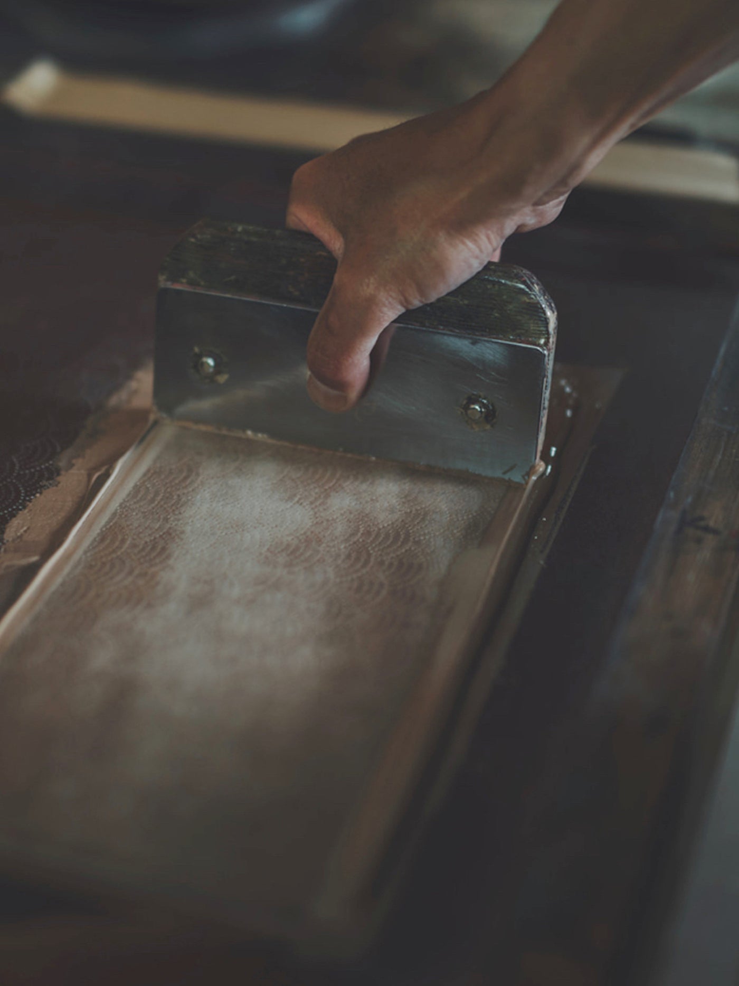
Input: Looking at this photo, would you say the metal spreader tool near 418,386 is nearer to the camera than the spot at 604,91?
A. No
B. Yes
Output: A. No
Input: How far back from the lens is the spot at 577,140?
A. 46 centimeters
B. 67 centimeters
Output: B. 67 centimeters
Input: Distance of the spot at 101,651 from the lens?
A. 37 centimeters
B. 68 centimeters
Output: B. 68 centimeters
Input: distance camera the spot at 526,548
A. 422 centimeters
B. 236 centimeters
C. 74 centimeters
D. 132 centimeters
Output: C. 74 centimeters
Input: I need the actual distance from the metal spreader tool near 418,386 to the spot at 604,91, not the on-screen one.
A. 7 centimeters
B. 11 centimeters
C. 18 centimeters
Output: C. 18 centimeters
